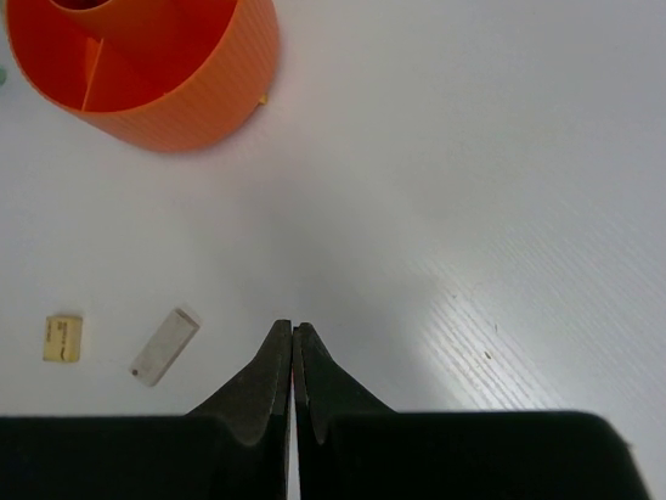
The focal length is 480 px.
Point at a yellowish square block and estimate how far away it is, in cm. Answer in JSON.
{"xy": [63, 330], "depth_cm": 34.5}
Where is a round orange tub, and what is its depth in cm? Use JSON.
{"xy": [165, 66], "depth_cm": 29.8}
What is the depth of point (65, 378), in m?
0.350
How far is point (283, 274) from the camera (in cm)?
32.2
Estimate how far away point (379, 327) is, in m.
0.306
